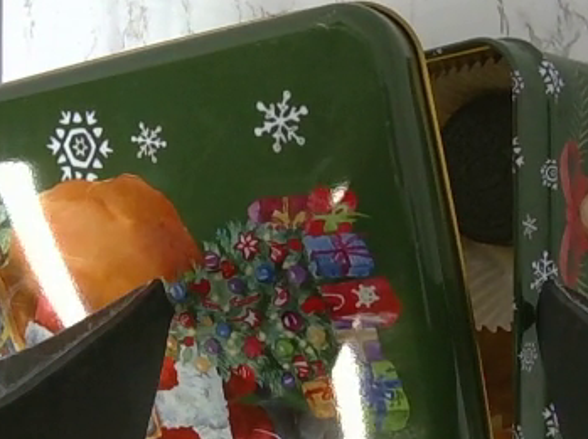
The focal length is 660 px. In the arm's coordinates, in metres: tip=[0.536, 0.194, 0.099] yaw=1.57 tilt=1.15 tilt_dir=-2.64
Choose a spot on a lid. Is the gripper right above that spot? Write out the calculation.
Lid: pixel (211, 310)
Spot straight below the gripper: (350, 301)
Error right in the picture ~ -0.023 m
Error up in the picture ~ -0.002 m
Picture right, in the arm's axes = (cos(yaw), sin(yaw)) = (cos(1.57), sin(1.57)) = (0.001, 1.000)
Picture up, in the arm's axes = (-sin(yaw), cos(yaw)) = (-1.000, 0.001)
Move = error right * picture right + error up * picture up = -0.023 * (0.001, 1.000) + (-0.002) * (-1.000, 0.001) = (0.002, -0.023) m
New position = tip + move = (0.536, 0.194) + (0.002, -0.023) = (0.538, 0.171) m
Distance to move = sqrt(0.002**2 + (-0.023)**2) = 0.023 m
Lined up (within 0.02 m)? 0.023 >= 0.02, so no
